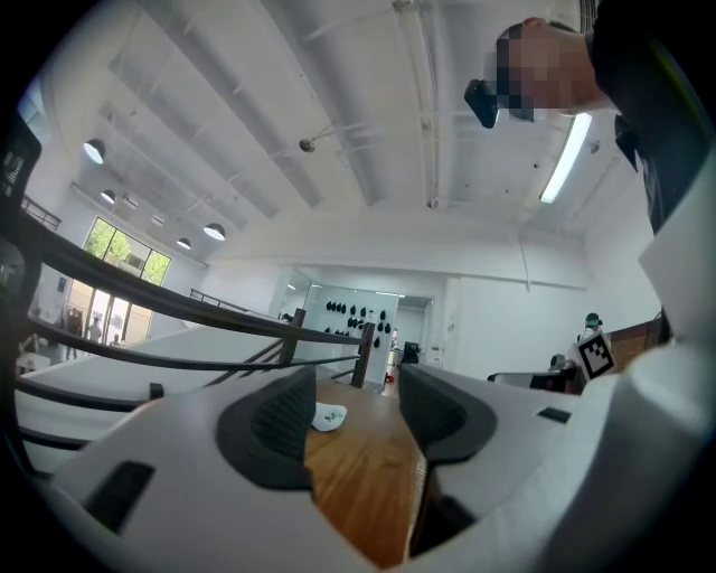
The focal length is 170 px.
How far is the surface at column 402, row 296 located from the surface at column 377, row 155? 327.0 cm
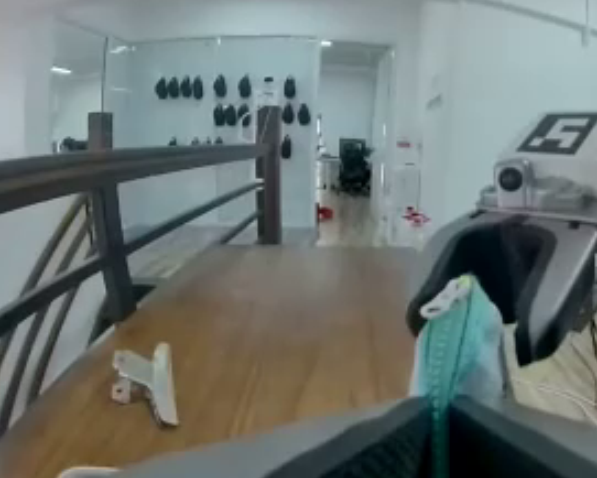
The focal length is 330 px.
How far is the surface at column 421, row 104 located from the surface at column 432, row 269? 356.2 cm
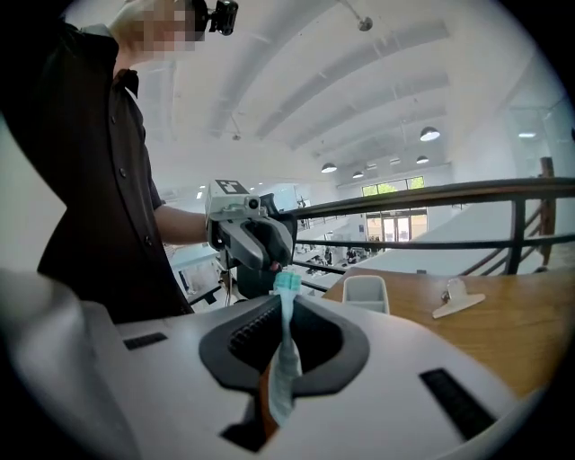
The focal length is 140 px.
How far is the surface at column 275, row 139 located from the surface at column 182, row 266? 491.1 cm
